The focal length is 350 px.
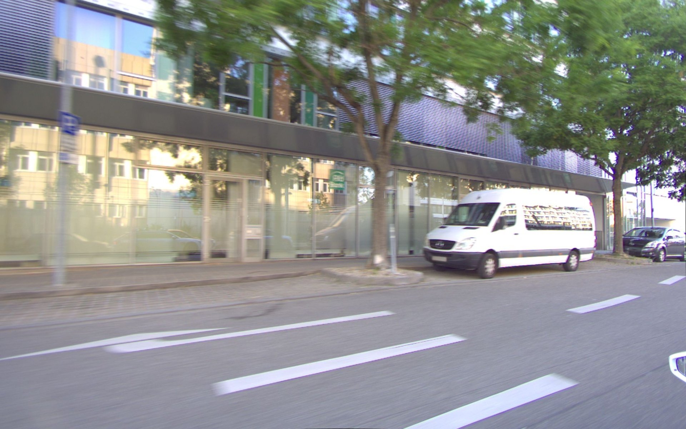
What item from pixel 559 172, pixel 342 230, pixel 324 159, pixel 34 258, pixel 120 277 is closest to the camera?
pixel 120 277

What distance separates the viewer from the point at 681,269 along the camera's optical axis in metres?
12.2

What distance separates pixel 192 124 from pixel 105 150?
8.17 ft

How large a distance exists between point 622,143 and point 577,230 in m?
7.19

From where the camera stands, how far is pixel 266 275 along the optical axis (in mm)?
8597

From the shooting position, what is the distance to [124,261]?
960cm

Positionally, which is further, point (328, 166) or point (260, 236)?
point (328, 166)

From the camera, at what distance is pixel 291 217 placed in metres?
12.3

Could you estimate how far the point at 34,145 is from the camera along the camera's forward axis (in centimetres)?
894

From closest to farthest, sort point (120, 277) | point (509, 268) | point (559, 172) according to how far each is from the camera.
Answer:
point (120, 277)
point (509, 268)
point (559, 172)

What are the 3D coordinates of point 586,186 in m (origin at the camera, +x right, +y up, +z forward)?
(14.79, 1.79, 21.58)

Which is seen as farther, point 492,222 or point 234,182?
point 234,182

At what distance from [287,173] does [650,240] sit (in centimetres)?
1621

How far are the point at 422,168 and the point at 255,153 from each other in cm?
726

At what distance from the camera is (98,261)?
9514mm

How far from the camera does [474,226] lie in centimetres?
975

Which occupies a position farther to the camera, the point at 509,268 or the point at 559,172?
the point at 559,172

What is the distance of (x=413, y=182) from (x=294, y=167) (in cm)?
563

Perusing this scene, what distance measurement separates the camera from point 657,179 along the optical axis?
17.4 m

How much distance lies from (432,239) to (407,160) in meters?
4.74

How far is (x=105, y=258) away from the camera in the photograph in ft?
31.5

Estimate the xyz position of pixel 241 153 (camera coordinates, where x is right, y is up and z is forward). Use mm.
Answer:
(-3431, 2008, 11597)

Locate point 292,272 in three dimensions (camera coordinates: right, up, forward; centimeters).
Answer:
(-136, -135, 895)
